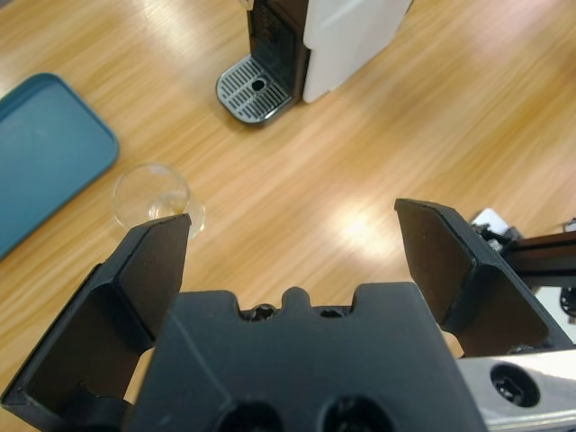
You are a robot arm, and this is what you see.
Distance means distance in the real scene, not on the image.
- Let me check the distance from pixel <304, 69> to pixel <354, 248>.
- 22.1 cm
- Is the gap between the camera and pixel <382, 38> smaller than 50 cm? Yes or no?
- Yes
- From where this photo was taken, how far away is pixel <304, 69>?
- 30.4 cm
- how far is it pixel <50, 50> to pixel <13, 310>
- 34.1 cm
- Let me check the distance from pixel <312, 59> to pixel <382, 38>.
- 14.4 cm
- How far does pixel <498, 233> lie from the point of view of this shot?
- 33.3 cm
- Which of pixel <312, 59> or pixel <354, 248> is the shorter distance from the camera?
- Pixel <312, 59>
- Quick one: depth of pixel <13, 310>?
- 30.0 cm
